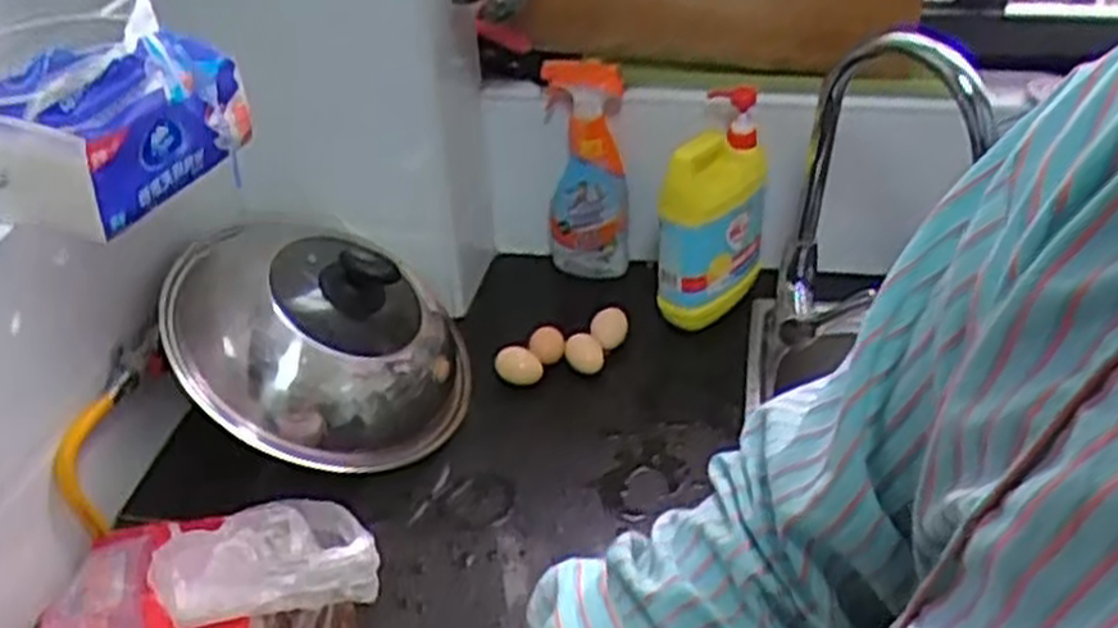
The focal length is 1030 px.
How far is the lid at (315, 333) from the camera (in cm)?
101.6
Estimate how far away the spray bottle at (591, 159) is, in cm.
122.6
